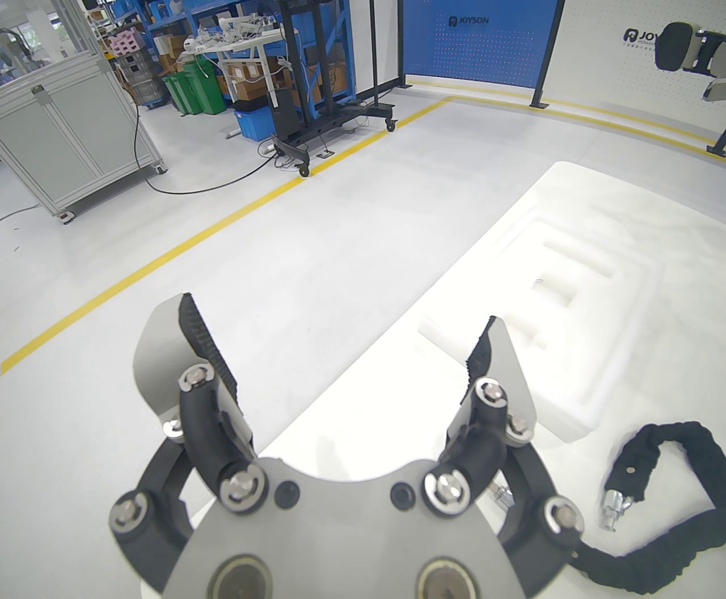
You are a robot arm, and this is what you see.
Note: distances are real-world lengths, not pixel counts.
From the spot at (108,453) to the spot at (438,54) it is 4061 mm.
Of the spot at (343,418) and the spot at (64,495), the one in front from the camera's view is the spot at (343,418).
The distance of the spot at (227,453) from the spot at (343,418) is about 250 mm.
In camera coordinates, the spot at (438,54) has a depth of 2702 mm.
The estimated depth of the spot at (493,340) from the camera is 101 mm.
In this image, the depth of the spot at (227,453) is roughly 68 mm.
The real-world distance between the spot at (64,495) and the spot at (88,72) is approximately 2610 mm.
The range from the camera to the spot at (88,72) is 1682 mm.
